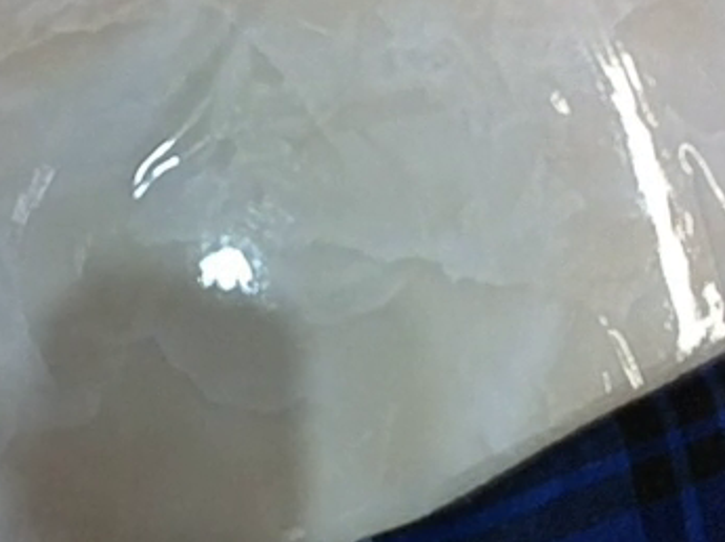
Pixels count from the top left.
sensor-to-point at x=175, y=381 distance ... 9.6 centimetres.
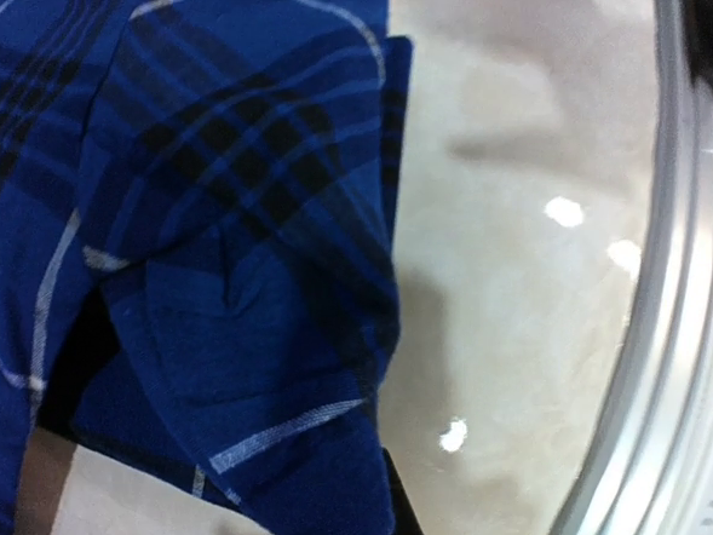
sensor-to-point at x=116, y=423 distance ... 9.7 centimetres.
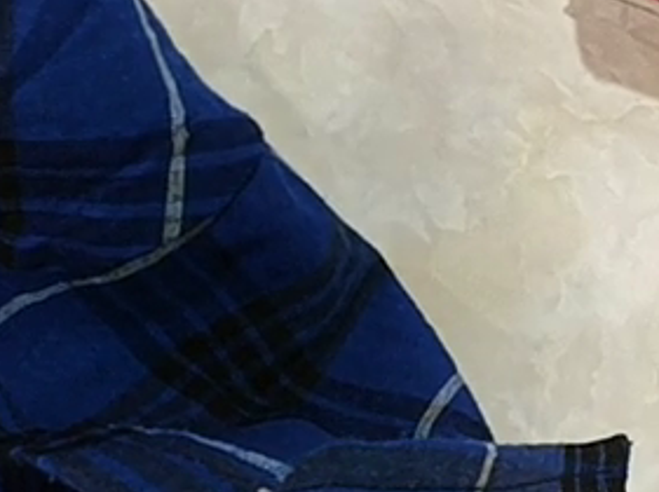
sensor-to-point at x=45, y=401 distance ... 19.0 centimetres.
